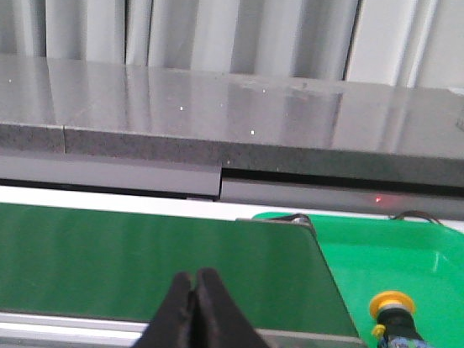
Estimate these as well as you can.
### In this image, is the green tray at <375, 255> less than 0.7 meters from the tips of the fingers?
Yep.

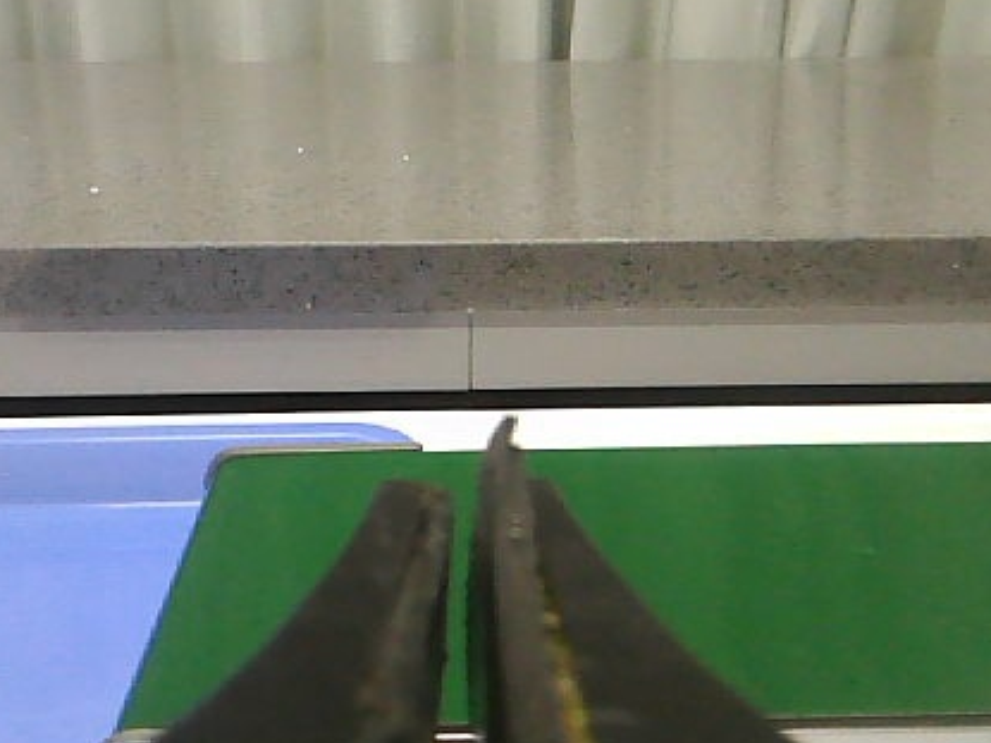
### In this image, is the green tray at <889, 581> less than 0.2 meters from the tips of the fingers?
Nope.

